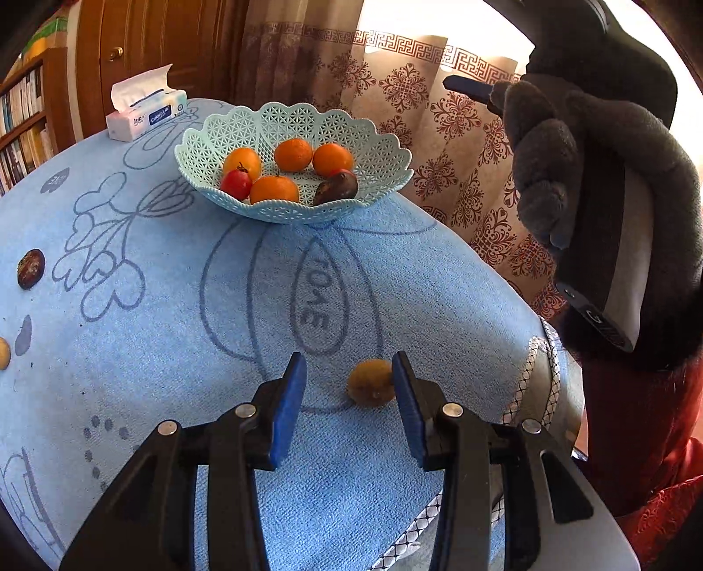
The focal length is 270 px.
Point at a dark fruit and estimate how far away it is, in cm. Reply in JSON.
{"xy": [336, 188], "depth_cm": 20.9}
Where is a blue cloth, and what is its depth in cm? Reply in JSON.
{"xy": [176, 352], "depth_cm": 13.3}
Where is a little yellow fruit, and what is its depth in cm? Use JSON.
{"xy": [371, 388], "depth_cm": 12.5}
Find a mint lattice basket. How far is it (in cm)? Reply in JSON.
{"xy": [386, 149], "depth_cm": 25.7}
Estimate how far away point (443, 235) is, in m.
0.25
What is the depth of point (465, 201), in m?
0.52
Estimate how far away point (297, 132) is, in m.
0.28
